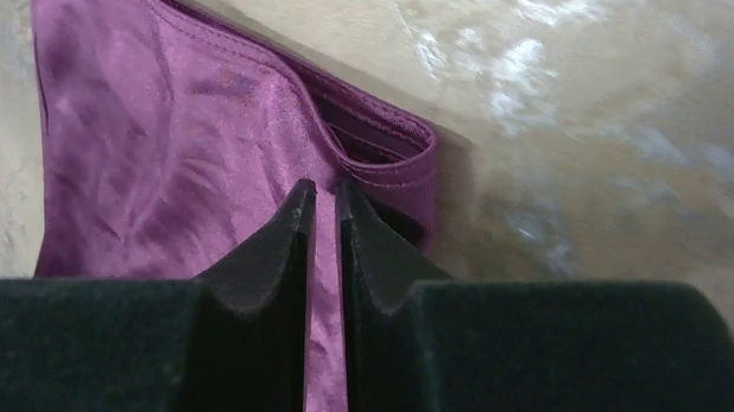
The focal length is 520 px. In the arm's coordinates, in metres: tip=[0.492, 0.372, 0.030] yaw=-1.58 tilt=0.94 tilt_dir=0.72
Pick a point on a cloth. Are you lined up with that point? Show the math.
Cloth: at (194, 118)
Going straight down, the gripper lands at: (343, 181)
Error right in the image: about -0.073 m
Error up in the image: about 0.009 m
Image right, in the arm's axes = (cos(yaw), sin(yaw)) = (cos(-1.58), sin(-1.58)) = (-0.009, -1.000)
Image up, in the arm's axes = (-sin(yaw), cos(yaw)) = (1.000, -0.009)
Move = error right * image right + error up * image up = -0.073 * (-0.009, -1.000) + 0.009 * (1.000, -0.009) = (0.010, 0.073) m
New position = tip + move = (0.492, 0.372) + (0.010, 0.073) = (0.502, 0.445) m
Length of the move = sqrt(0.010^2 + 0.073^2) = 0.074 m
Lined up (within 0.02 m)? 0.074 >= 0.02, so no
